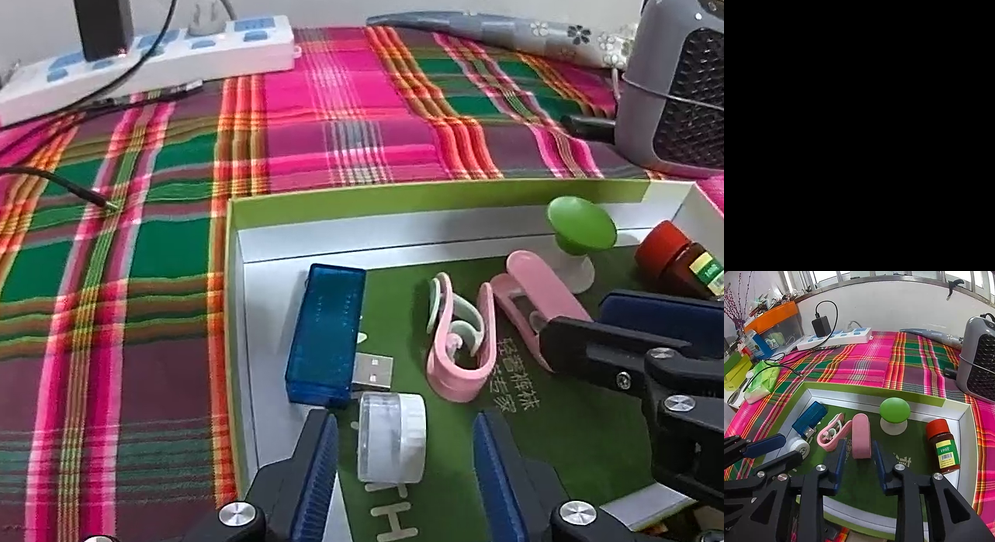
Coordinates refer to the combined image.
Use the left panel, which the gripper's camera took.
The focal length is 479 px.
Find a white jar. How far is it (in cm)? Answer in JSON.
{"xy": [393, 438], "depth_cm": 12.7}
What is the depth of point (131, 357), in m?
0.16
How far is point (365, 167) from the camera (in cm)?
25.2
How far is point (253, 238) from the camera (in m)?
0.19
